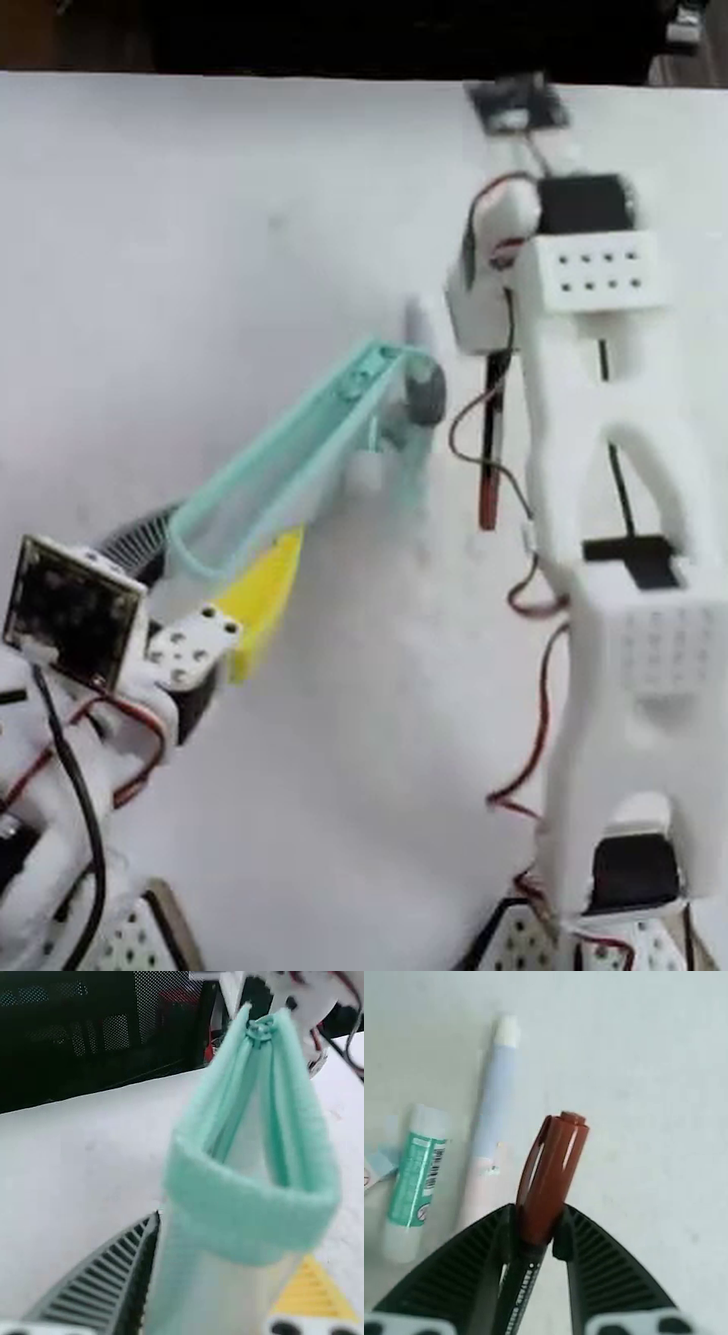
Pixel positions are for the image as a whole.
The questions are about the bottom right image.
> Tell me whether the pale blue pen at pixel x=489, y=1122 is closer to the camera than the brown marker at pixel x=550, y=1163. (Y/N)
N
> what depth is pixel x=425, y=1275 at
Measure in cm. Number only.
9.5
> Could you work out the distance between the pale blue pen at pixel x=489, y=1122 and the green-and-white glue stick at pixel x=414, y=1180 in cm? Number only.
4.9
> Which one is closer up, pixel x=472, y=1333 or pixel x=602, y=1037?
pixel x=472, y=1333
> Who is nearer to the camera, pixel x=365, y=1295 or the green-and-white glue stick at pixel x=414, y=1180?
green-and-white glue stick at pixel x=414, y=1180
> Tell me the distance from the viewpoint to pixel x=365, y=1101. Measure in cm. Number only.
20.4
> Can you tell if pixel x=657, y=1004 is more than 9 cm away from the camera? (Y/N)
Y
